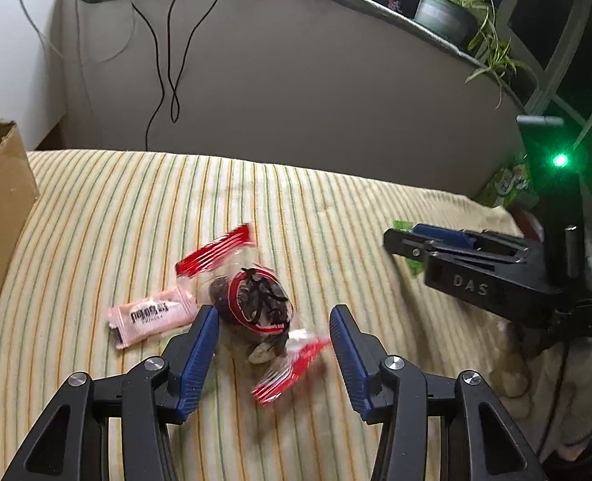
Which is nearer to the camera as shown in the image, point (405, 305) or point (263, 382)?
point (263, 382)

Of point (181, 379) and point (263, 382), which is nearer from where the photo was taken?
point (181, 379)

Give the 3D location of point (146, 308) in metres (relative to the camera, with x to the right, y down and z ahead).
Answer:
(-0.075, 0.035, 0.120)

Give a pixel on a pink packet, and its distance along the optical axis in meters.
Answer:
[149, 317], 0.118 meters

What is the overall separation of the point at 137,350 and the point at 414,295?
7.29 inches

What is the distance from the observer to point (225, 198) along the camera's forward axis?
187 mm

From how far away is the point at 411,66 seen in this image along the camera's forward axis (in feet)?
1.405

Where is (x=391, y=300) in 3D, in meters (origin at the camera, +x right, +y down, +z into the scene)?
(0.068, 0.042, 0.180)

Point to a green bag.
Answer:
(510,182)

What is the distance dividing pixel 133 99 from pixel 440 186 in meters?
0.814

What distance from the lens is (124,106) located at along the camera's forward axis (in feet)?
1.335

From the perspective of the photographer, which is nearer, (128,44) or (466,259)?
(466,259)

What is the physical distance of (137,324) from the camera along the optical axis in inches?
4.47

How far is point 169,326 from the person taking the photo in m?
0.120

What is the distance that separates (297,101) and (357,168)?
0.231 metres

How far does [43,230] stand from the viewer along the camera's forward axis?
120 millimetres

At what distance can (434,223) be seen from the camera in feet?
0.819

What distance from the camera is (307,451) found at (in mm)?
106

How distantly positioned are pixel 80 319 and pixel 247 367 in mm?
93
